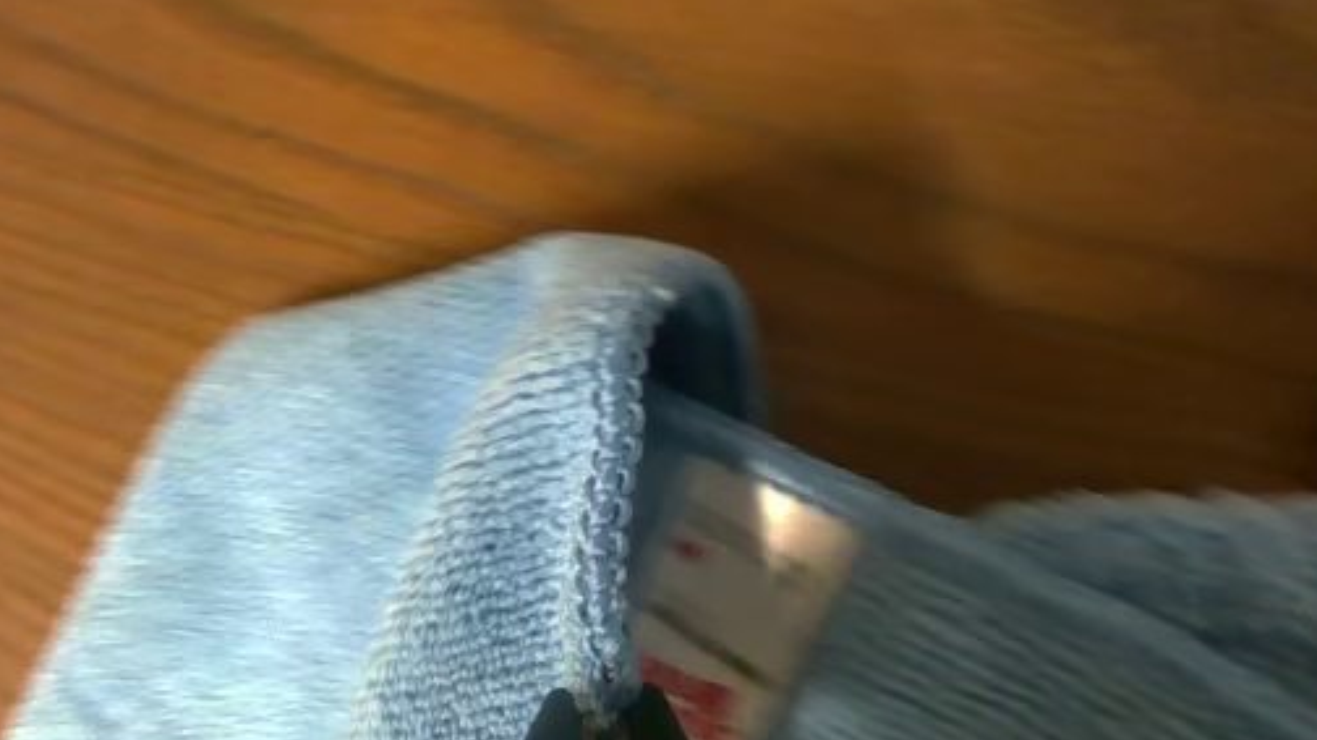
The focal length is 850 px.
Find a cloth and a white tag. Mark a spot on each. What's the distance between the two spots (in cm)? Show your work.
Cloth: at (1109, 725), depth ≈ 11.1 cm
White tag: at (748, 568), depth ≈ 12.5 cm
Offset in the image plane ≈ 4.9 cm
Depth offset = 12.5 − 11.1 = 1.4 cm
Total distance = √(offset in the image plane² + depth offset²) = √(4.9² + 1.4²) = 5.1 cm
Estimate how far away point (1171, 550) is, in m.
0.11
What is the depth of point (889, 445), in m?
0.13
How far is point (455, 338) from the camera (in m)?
0.15
